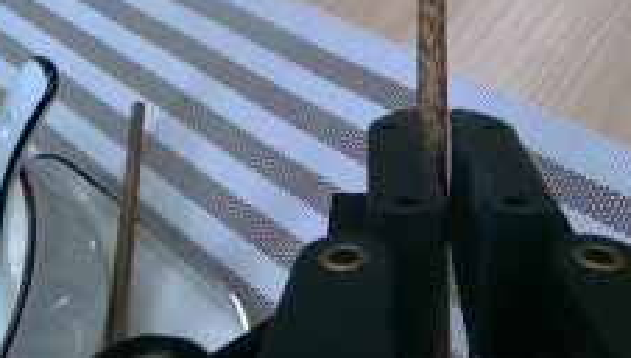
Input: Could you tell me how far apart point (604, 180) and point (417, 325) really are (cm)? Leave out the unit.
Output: 13.3
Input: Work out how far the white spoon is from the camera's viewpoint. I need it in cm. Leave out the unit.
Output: 17.0
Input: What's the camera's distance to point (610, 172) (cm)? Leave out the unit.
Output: 18.4
